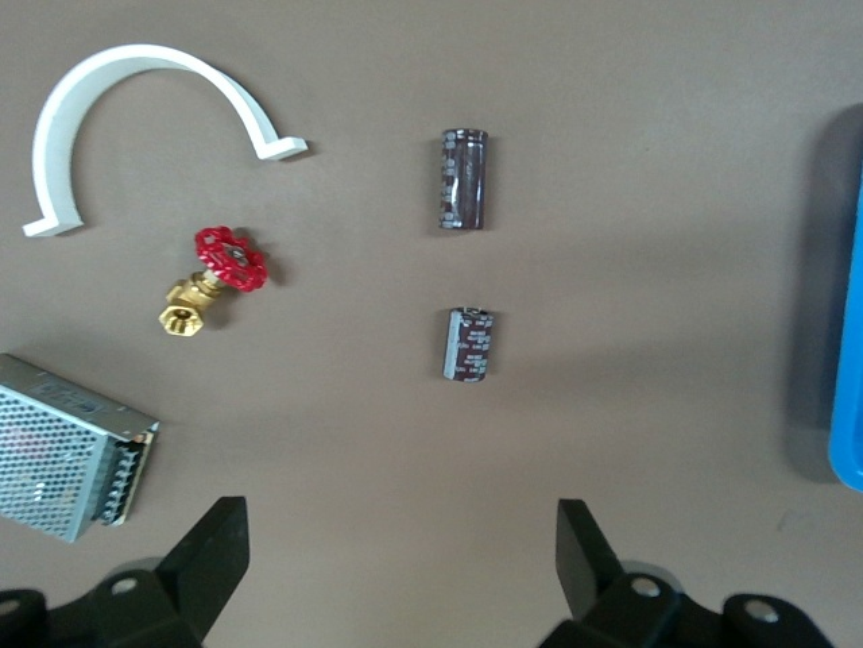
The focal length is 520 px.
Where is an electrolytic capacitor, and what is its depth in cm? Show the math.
Position in the image: (463, 169)
Edge pixels: (462, 229), (465, 129)
Apparent size = √((465 - 462)² + (229 - 129)²) = 100 px
Physical size ≈ 6.1 cm
Depth = focal length × physical size / apparent size = 520 × 6.1 / 100 = 31.7 cm
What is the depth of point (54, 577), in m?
0.44
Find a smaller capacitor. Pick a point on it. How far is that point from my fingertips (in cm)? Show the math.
Where the fingertips would meet: pixel (402, 527), depth ≈ 16.4 cm
Smaller capacitor: pixel (468, 340), depth ≈ 34.8 cm
Forward = object depth - fingertip depth = 34.8 - 16.4 = 18.4 cm
Right of the fingertips ≈ 3.2 cm
Down from the fingertips ≈ -5.5 cm
Distance = √(forward² + right² + down²) = √(18.4² + 3.2² + (-5.5)²) = 19.5 cm
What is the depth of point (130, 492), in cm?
41.0
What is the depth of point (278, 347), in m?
0.39
